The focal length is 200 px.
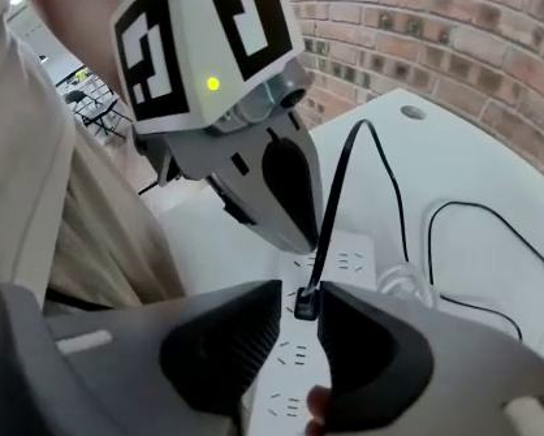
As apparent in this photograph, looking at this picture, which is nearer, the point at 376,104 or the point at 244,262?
the point at 244,262

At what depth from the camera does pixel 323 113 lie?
709 millimetres

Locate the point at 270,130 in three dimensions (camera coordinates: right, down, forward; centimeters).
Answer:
(-0.3, -6.2, 13.1)

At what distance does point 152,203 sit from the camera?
1416 millimetres

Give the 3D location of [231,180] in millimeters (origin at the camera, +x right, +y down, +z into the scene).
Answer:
(-26, -23, 121)

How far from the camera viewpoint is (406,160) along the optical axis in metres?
0.257

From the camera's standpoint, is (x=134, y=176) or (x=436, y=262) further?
(x=134, y=176)

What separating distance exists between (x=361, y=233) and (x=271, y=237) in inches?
5.05

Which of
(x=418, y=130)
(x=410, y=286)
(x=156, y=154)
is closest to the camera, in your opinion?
(x=156, y=154)

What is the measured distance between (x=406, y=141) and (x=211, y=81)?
0.347 meters

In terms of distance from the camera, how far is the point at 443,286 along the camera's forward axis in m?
0.167

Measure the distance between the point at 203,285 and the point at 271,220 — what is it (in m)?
0.145

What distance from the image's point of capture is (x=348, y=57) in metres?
0.436

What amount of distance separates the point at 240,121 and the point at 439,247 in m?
0.252

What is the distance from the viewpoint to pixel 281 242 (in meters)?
0.150

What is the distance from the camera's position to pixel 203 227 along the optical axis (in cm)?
27.0

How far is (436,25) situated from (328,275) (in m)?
0.513

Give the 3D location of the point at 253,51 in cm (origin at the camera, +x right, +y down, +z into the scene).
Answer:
(-1.2, -7.7, 7.3)

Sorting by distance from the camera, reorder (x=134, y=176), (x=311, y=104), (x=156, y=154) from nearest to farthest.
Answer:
1. (x=156, y=154)
2. (x=311, y=104)
3. (x=134, y=176)

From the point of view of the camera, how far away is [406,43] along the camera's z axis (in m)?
0.273

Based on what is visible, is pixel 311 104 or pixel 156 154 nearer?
pixel 156 154

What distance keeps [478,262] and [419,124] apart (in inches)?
11.11

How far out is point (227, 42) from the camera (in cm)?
6.1
